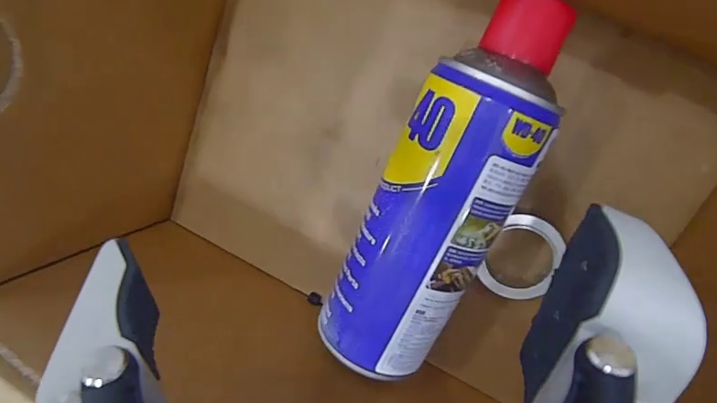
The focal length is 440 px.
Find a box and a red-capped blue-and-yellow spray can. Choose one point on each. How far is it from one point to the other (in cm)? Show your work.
Box: pixel (93, 27), depth ≈ 19.1 cm
Red-capped blue-and-yellow spray can: pixel (424, 210), depth ≈ 19.2 cm
Offset in the image plane ≈ 16.8 cm
Depth offset = 19.2 − 19.1 = 0.1 cm
Distance = √(offset in the image plane² + depth offset²) = √(16.8² + 0.1²) = 16.8 cm
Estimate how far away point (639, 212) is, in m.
0.221
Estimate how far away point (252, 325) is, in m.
0.255
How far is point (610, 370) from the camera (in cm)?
7.0
